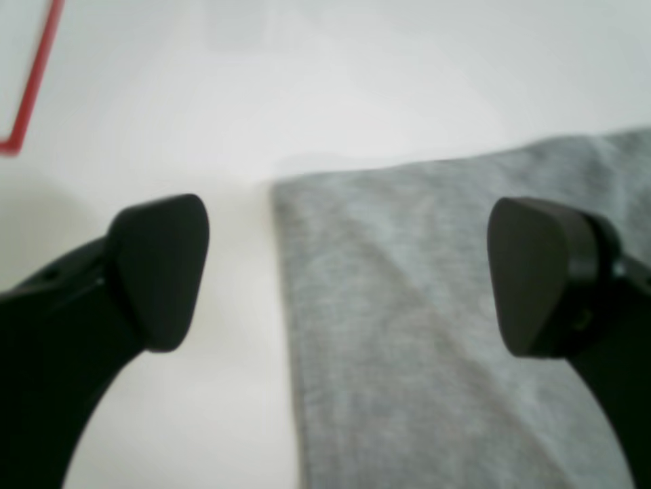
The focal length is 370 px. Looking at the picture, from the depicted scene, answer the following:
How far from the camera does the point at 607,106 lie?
0.195 metres

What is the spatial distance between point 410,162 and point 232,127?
110 mm

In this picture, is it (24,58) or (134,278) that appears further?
(24,58)

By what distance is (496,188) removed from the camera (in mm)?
190

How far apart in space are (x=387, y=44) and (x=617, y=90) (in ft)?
0.448

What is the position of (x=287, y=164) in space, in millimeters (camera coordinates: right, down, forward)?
(-21, -47, 218)

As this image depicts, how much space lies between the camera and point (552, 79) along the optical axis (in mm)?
205

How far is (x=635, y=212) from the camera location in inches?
6.94

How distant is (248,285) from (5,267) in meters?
0.152

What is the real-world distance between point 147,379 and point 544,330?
0.661 feet

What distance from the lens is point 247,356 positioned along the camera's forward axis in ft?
0.644

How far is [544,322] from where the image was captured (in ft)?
0.224

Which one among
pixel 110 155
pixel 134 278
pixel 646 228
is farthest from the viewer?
pixel 110 155

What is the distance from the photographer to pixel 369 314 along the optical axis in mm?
189

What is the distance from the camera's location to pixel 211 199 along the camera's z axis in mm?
220

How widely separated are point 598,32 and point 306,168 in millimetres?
194

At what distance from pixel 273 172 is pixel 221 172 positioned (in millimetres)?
32

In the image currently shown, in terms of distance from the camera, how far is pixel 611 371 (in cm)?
6.2

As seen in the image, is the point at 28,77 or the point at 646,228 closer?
the point at 646,228

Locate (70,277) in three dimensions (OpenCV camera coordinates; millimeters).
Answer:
(-44, 6, 67)

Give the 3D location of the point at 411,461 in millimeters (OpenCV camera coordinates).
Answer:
(41, 103, 171)

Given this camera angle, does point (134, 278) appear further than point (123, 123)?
No

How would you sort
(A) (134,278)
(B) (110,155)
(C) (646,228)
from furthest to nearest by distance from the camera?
(B) (110,155)
(C) (646,228)
(A) (134,278)
